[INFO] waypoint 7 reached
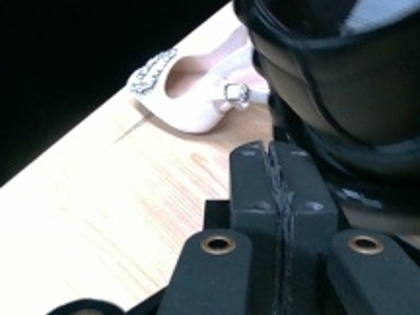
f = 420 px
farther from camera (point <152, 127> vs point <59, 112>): point <59, 112>
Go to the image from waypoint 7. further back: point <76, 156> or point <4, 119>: point <4, 119>
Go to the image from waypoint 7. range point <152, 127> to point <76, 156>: 3.5 in
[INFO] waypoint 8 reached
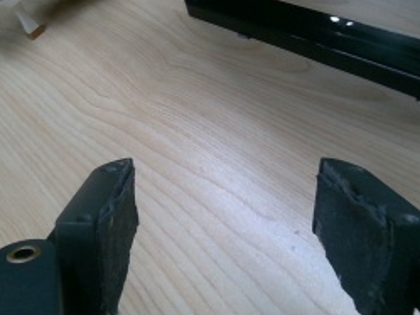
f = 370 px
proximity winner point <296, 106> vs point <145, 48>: point <296, 106>
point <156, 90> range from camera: 10.3 in
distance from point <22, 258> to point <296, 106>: 7.1 in
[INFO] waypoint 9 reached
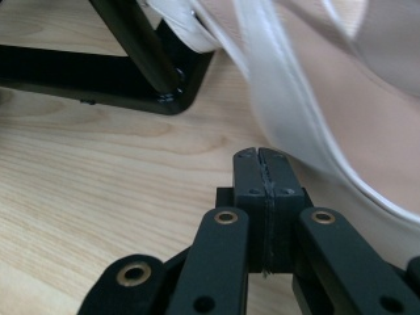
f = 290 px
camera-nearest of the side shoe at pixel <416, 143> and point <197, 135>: the side shoe at pixel <416, 143>
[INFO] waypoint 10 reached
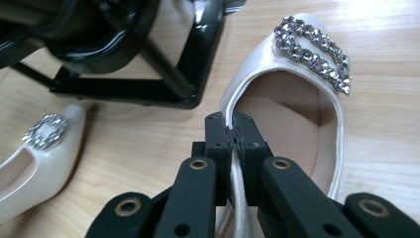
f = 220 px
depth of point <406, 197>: 5.3 in
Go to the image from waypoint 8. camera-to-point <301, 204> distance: 7.2 in
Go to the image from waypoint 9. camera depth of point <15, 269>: 6.1 in
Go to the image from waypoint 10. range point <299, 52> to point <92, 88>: 10.8 in
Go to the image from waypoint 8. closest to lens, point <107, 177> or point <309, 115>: point <107, 177>
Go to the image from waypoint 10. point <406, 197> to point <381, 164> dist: 0.9 in
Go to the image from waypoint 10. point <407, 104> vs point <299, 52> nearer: point <299, 52>
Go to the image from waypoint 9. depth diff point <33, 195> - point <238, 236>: 4.2 in
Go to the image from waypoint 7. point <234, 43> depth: 18.6 in
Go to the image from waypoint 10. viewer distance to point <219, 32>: 9.9 in
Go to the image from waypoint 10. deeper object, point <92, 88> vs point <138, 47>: point <92, 88>
